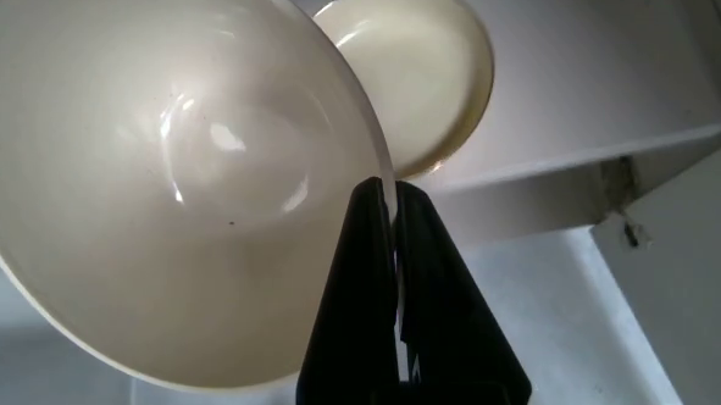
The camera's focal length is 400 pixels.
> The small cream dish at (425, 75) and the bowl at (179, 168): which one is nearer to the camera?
the bowl
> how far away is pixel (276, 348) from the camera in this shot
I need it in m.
0.158 m
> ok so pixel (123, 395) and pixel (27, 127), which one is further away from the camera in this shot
pixel (123, 395)
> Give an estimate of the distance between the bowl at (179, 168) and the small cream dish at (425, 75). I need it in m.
0.177 m
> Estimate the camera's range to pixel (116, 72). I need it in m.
0.161 m
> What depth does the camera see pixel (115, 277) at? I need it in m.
0.170 m
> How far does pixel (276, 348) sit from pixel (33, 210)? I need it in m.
0.110 m
